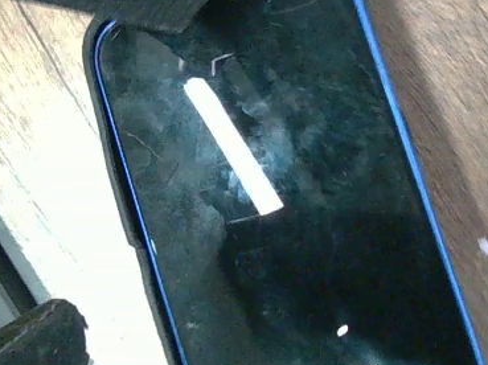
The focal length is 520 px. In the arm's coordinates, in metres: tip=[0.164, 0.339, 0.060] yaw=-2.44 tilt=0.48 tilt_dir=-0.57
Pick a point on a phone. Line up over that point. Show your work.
Phone: pixel (277, 206)
Going straight down, the gripper lands at: (309, 290)
Error right in the image ≈ -0.008 m
Error up in the image ≈ 0.020 m
Image right, in the arm's axes = (cos(yaw), sin(yaw)) = (cos(-2.44), sin(-2.44)) = (-0.764, -0.645)
Image up, in the arm's axes = (-sin(yaw), cos(yaw)) = (0.645, -0.764)
Move = error right × image right + error up × image up = -0.008 × (-0.764, -0.645) + 0.020 × (0.645, -0.764) = (0.019, -0.010) m
Target = tip + move = (0.164, 0.339) + (0.019, -0.010) = (0.183, 0.329) m
Length of the move = √(0.019² + (-0.010)²) = 0.021 m
Already lined up (within 0.02 m)? 0.021 ≥ 0.02, so no
